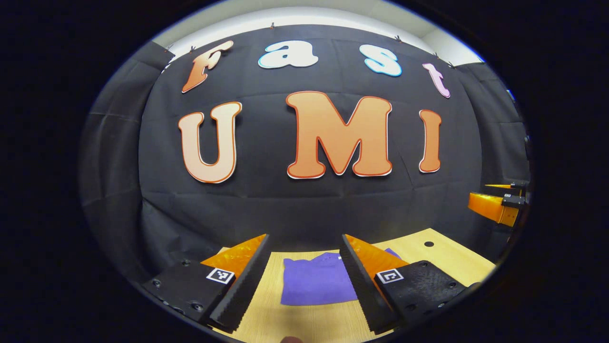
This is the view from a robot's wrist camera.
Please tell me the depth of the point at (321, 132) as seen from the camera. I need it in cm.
49.0 cm.

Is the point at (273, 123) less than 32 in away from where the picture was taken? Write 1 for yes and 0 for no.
1

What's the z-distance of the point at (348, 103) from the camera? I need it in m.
Somewhere near 0.460 m.

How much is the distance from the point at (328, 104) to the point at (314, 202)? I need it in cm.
My estimate is 40.5 cm.

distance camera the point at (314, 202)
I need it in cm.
56.7 cm, roughly.

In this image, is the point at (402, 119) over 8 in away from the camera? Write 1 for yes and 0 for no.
1

